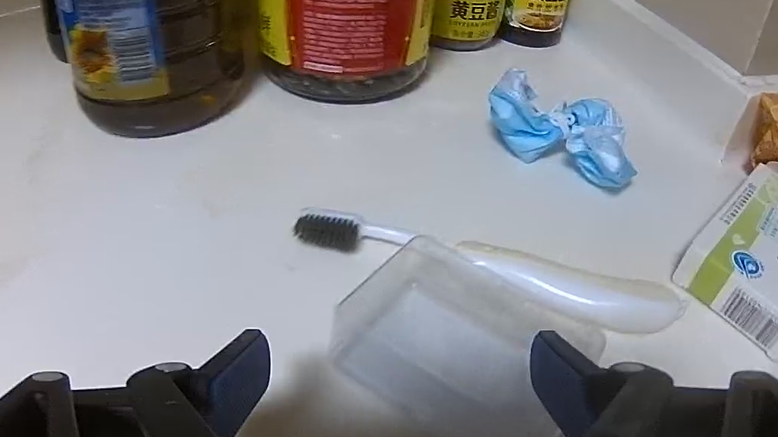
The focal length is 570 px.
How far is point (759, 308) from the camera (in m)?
0.221
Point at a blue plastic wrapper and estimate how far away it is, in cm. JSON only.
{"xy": [591, 131], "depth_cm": 29.6}
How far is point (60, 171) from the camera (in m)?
0.276
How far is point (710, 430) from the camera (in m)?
0.087
